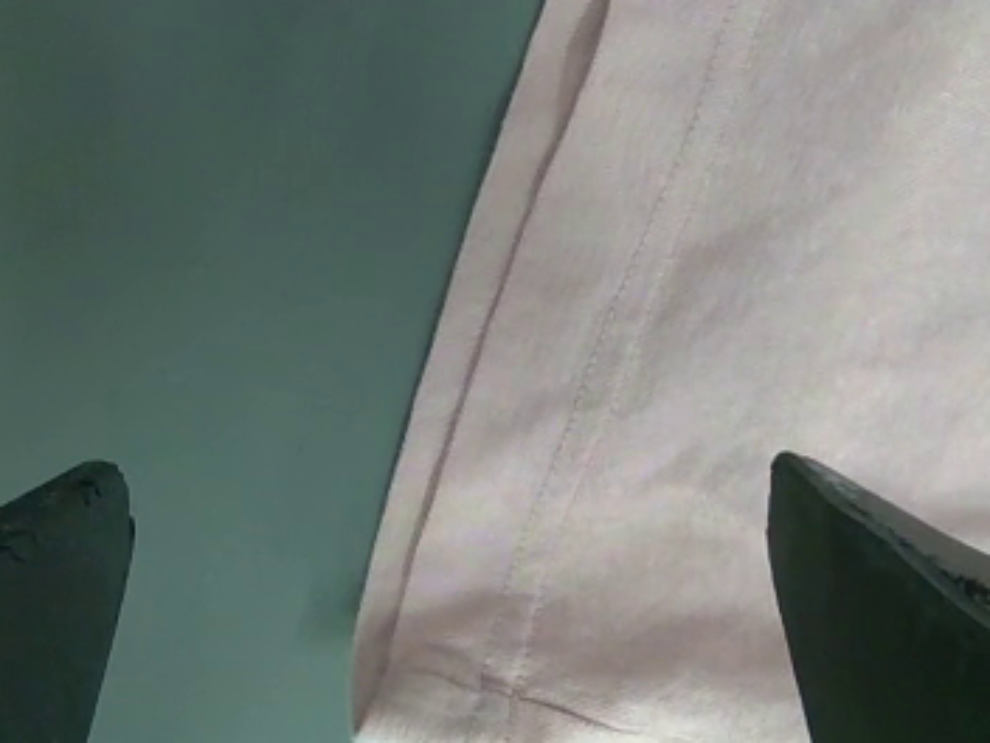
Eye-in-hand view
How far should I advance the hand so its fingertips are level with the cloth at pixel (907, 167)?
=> Approximately 0.065 m.
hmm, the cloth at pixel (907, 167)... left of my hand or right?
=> Right.
